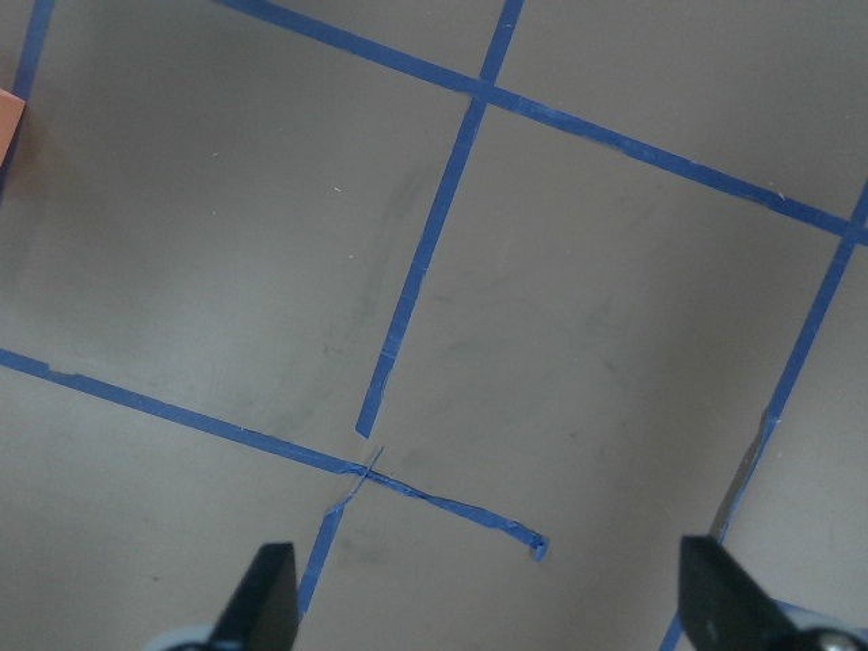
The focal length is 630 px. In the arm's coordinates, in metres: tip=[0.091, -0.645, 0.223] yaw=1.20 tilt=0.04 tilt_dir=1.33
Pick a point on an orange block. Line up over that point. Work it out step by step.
Orange block: pixel (10, 105)
Going straight down, the gripper lands at: (446, 387)
Error right in the picture ≈ -0.236 m
Error up in the picture ≈ 0.166 m
Picture right, in the arm's axes = (cos(yaw), sin(yaw)) = (cos(1.20), sin(1.20)) = (0.362, 0.932)
Picture up, in the arm's axes = (-sin(yaw), cos(yaw)) = (-0.932, 0.362)
Move = error right · picture right + error up · picture up = -0.236 · (0.362, 0.932) + 0.166 · (-0.932, 0.362) = (-0.240, -0.160) m
Target = tip + move = (0.091, -0.645) + (-0.240, -0.160) = (-0.149, -0.805) m
Length of the move = √((-0.240)² + (-0.160)²) = 0.288 m
Lined up before the move (within 0.02 m)? 0.288 ≥ 0.02, so no
